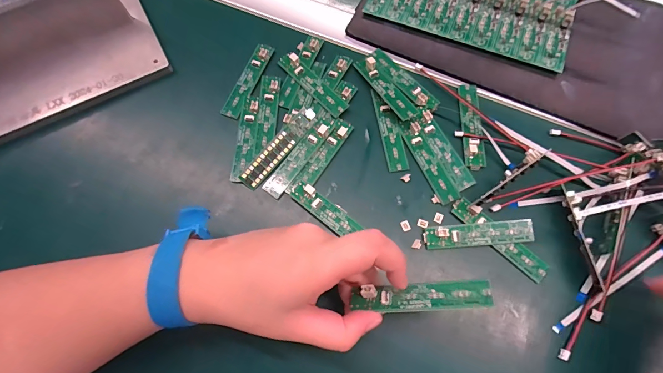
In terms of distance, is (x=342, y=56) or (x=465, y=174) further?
(x=342, y=56)

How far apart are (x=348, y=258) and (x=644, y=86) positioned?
0.34m

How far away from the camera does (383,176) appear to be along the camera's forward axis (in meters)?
0.29

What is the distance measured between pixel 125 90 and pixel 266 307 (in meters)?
0.26

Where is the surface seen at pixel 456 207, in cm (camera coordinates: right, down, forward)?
(10.3, 1.8, 27.7)

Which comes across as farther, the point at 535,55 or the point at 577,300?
the point at 535,55

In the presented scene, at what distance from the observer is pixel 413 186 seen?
0.29 meters

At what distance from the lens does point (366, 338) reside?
0.25 m

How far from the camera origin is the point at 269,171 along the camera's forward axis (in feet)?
0.95

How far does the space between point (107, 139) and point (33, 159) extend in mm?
65

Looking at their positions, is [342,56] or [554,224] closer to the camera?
[554,224]

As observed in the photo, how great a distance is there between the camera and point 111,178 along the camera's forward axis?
291 millimetres

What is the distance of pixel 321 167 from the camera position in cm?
29.0

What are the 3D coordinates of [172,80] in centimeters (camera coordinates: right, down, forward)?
(-15.1, -10.0, 31.9)

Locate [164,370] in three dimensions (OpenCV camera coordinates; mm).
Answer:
(-112, 123, 225)

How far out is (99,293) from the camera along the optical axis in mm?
203

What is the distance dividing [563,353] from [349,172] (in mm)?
206

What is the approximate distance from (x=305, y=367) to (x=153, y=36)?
32.7 centimetres

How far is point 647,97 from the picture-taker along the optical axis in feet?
1.00

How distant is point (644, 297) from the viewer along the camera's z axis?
262 mm

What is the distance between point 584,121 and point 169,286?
1.177ft
